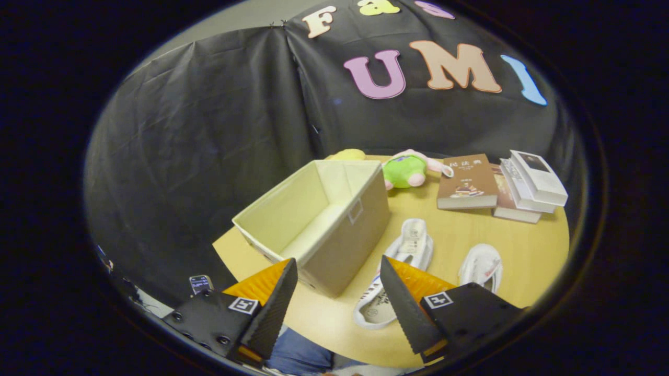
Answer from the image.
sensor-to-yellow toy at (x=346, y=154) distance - 64.8 cm
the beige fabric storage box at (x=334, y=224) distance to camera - 21.7 cm
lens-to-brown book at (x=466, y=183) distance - 36.8 cm
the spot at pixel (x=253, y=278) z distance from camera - 9.7 cm
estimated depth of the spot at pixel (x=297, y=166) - 99.0 cm
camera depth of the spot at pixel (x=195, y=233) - 56.9 cm
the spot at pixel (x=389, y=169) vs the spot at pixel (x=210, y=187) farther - the spot at pixel (x=210, y=187)
